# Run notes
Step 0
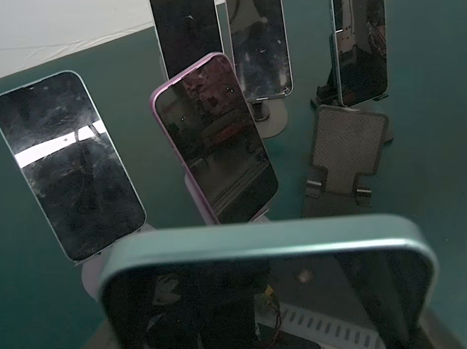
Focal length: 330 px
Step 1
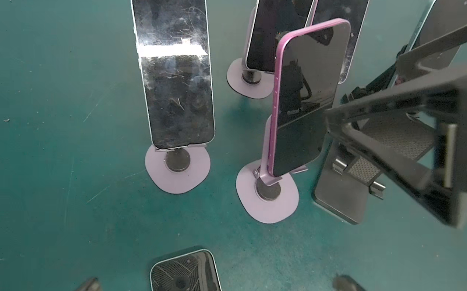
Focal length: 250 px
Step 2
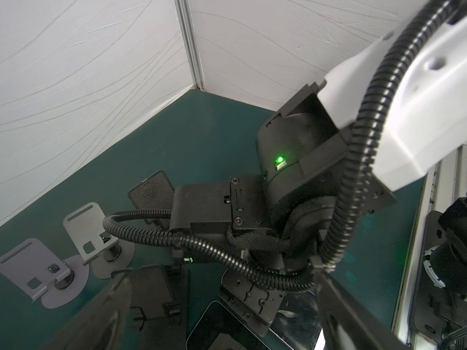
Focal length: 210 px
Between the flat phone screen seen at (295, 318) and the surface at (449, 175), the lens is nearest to the flat phone screen seen at (295, 318).
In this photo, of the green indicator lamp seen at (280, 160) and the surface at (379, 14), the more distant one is the surface at (379, 14).
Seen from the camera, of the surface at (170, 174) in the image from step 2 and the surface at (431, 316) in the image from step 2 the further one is the surface at (170, 174) in the image from step 2.
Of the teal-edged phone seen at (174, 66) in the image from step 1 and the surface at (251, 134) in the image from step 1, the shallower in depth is the teal-edged phone seen at (174, 66) in the image from step 1.
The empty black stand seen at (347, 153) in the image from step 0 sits 31.9 cm from the camera.
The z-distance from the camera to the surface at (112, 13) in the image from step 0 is 58.2 cm.
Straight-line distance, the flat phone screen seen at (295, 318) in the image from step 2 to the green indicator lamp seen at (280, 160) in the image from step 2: 28.0 cm.
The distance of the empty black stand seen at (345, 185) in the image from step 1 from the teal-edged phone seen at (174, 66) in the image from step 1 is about 27.5 cm.
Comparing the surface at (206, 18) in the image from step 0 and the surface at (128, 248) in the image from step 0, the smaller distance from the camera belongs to the surface at (128, 248) in the image from step 0.
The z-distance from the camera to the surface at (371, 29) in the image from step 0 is 35.9 cm.
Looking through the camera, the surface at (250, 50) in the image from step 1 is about 35.3 cm away.
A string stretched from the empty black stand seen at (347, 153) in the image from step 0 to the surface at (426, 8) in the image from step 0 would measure 47.2 cm.
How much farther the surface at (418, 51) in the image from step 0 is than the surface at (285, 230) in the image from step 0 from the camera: 45.1 cm.
